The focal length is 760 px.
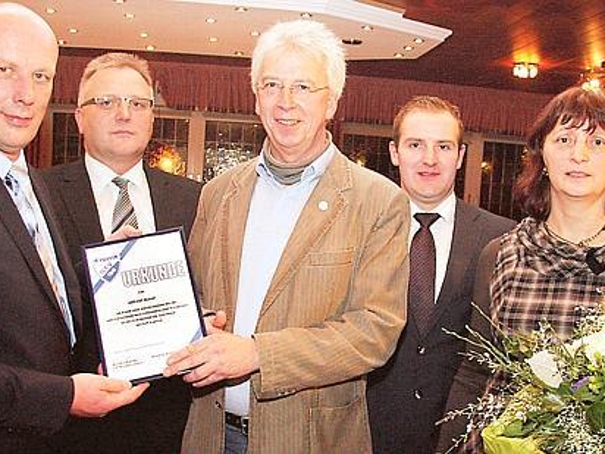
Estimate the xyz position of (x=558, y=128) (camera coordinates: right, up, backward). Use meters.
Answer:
(0.74, 0.28, -2.16)

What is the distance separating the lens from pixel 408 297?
2.65 m

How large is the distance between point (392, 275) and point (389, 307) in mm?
89

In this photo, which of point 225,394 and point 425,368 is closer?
point 225,394

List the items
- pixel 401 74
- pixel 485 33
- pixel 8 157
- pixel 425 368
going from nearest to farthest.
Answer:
pixel 8 157, pixel 425 368, pixel 485 33, pixel 401 74

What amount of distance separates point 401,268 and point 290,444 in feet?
1.83

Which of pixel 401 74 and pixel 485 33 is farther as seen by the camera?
pixel 401 74

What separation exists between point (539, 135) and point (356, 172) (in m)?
0.57

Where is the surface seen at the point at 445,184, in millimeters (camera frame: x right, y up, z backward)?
(538, 160, -2840)

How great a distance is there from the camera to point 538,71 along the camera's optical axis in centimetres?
1040

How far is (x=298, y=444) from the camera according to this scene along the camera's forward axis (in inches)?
78.3

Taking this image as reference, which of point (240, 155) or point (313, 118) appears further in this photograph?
point (240, 155)

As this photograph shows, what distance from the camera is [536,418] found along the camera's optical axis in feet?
4.67

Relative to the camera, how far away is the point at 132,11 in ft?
25.8

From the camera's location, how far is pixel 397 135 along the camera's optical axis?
303cm

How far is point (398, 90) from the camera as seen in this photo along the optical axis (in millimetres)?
12102

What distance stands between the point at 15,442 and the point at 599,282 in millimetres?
1527

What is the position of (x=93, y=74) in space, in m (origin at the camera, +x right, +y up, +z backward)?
(-0.78, 0.57, -2.90)

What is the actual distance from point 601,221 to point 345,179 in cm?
76

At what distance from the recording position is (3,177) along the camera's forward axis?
6.17 ft

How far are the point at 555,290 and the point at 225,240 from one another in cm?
93

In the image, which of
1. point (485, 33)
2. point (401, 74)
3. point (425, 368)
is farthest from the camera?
point (401, 74)

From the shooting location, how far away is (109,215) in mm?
2800
